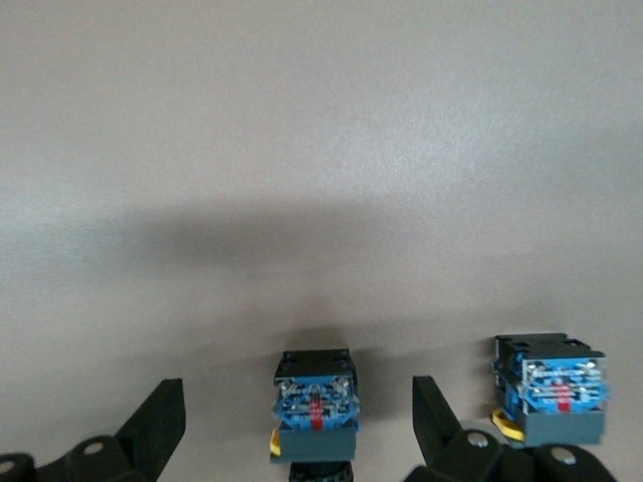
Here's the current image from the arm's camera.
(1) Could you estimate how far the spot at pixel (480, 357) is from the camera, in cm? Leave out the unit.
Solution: 17.9
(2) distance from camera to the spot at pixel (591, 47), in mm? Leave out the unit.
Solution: 162
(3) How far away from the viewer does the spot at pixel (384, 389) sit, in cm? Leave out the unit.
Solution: 18.2
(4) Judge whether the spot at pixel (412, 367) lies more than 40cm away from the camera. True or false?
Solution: False
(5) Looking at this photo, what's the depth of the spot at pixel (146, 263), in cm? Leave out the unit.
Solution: 17.7
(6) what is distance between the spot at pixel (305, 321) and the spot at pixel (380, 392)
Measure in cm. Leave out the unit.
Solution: 4.9
